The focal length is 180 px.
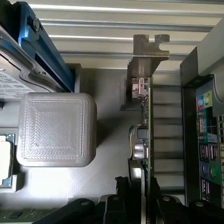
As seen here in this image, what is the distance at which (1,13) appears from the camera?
0.076 metres

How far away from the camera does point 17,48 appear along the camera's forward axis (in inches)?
3.56

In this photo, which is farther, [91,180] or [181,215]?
[91,180]

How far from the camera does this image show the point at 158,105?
0.218 meters

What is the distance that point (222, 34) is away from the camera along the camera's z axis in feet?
0.423

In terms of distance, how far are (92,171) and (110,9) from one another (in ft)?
0.658

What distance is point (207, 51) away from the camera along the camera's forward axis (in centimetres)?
15.1

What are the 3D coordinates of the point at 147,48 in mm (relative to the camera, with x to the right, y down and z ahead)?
(19, -33, 94)

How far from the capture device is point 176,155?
0.208m

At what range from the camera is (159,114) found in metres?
0.216

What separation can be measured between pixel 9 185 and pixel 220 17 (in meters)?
0.320

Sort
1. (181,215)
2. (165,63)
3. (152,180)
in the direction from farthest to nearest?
(165,63), (152,180), (181,215)

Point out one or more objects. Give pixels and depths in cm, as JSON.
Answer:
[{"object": "grey ribbed printed block", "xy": [57, 129], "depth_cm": 6.9}, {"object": "blue bracket", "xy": [47, 51], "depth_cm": 11.4}, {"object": "gpu", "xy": [147, 135], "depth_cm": 12.4}]

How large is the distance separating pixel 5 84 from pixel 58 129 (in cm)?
9.7

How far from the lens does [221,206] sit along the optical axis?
0.492 feet

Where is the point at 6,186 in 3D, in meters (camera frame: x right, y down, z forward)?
(-0.107, 0.076, 0.190)

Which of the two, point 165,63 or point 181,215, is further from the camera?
point 165,63

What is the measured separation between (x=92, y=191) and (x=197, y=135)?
0.128m
